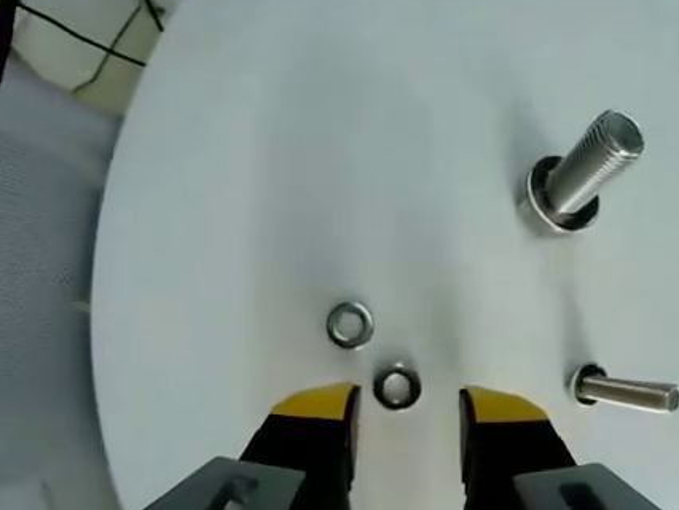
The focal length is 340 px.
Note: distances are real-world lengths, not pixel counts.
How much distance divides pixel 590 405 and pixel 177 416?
18.6 cm

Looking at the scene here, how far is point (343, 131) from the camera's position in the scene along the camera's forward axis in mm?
158

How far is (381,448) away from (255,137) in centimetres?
15.7

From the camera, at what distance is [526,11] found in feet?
0.546

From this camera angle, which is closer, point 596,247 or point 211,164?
point 596,247

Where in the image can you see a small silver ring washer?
(397, 388)

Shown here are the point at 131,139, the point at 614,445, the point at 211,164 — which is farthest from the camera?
the point at 131,139

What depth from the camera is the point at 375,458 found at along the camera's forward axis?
11.8cm

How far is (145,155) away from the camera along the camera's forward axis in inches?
7.08

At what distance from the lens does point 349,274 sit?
139 mm

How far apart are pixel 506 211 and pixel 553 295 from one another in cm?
4.3

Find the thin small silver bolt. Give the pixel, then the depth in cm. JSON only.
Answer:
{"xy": [622, 394], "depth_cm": 7.7}

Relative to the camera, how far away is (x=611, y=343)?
0.110 metres

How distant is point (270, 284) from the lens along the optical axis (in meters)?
0.144

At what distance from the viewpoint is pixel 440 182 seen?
14.3cm

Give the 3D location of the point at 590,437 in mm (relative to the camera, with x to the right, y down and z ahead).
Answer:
(105, 83, 101)

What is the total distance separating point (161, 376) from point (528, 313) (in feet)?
0.559

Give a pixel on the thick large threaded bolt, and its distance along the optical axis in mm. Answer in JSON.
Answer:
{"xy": [582, 172], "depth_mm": 88}

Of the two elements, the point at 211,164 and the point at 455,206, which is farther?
the point at 211,164

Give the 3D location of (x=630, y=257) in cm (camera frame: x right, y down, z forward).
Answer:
(13.7, 0.3, 11.7)
